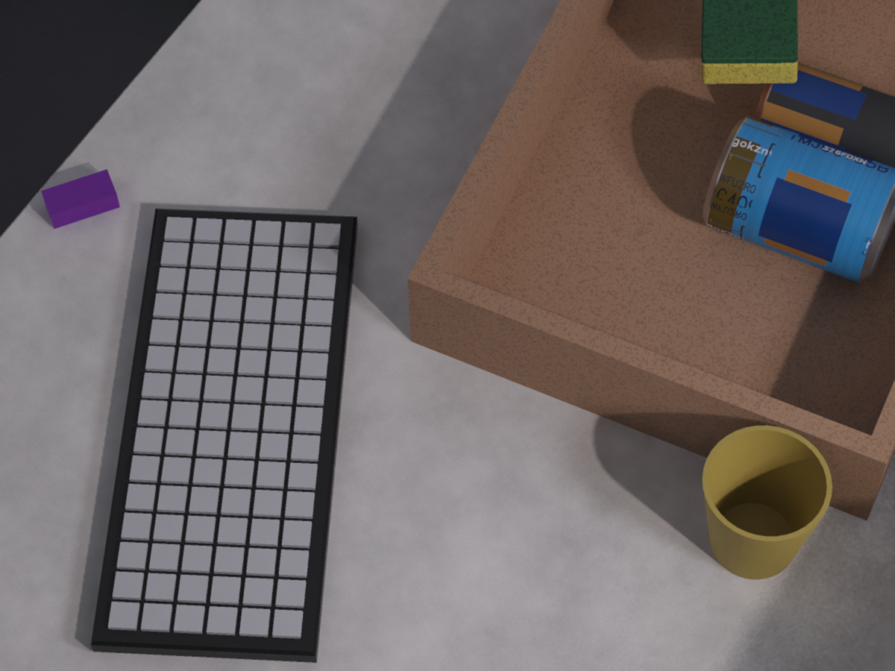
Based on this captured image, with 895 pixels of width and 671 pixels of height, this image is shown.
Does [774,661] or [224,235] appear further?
[224,235]

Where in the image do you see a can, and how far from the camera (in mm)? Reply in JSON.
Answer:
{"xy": [802, 199], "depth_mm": 1366}

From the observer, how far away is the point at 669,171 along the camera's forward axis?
1459 millimetres

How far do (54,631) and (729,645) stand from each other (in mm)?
392

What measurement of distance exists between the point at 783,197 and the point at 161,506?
1.379 feet

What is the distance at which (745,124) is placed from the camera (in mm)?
1390

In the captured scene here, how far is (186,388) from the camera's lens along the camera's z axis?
1.37 metres

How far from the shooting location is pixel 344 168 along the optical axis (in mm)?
1467

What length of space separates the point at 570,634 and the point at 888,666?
0.18 metres

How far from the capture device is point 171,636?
1.29m

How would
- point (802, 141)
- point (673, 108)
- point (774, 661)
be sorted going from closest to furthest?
point (774, 661)
point (802, 141)
point (673, 108)

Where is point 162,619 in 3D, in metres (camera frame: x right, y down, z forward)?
(-0.164, 0.164, 1.291)

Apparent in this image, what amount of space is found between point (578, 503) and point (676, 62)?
335 millimetres

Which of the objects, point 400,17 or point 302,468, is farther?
point 400,17

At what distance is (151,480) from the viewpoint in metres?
1.34

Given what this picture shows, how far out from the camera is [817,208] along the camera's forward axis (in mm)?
1364

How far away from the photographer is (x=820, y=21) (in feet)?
4.98

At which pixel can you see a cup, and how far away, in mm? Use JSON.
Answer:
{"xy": [763, 499], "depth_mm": 1332}

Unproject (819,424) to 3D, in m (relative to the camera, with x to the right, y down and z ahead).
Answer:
(0.213, 0.051, 1.283)
